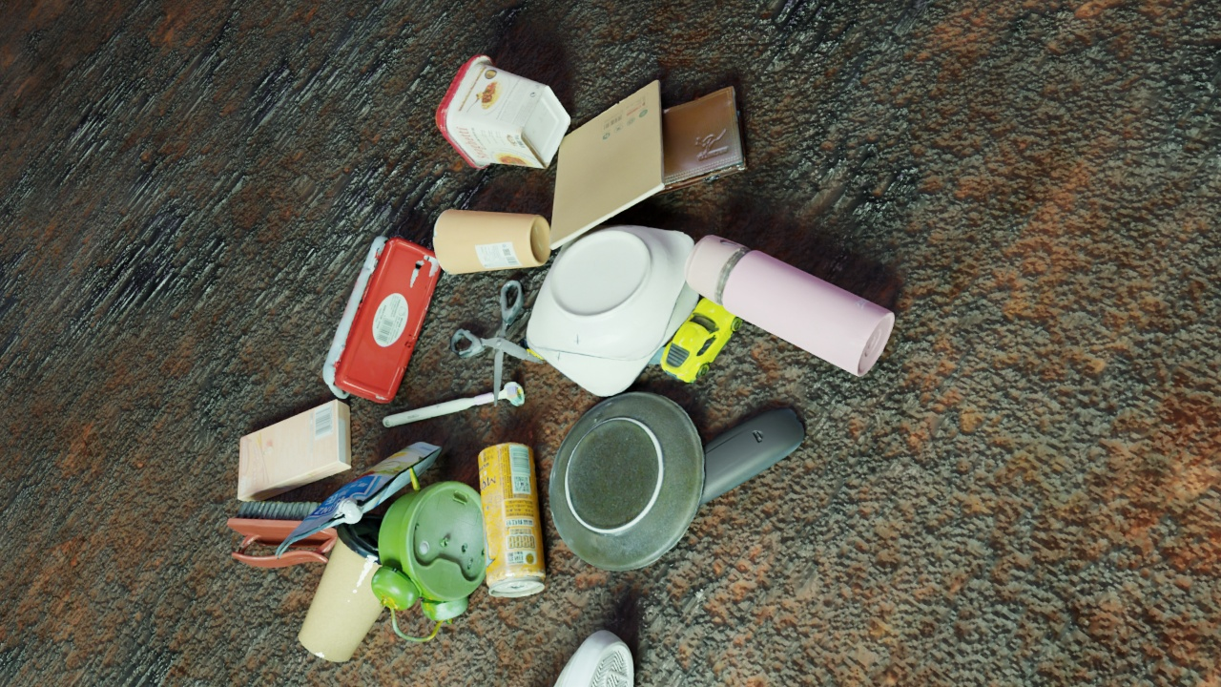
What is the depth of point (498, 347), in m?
0.97
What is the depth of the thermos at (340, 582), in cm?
91.9
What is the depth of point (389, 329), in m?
1.03
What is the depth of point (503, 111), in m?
1.01
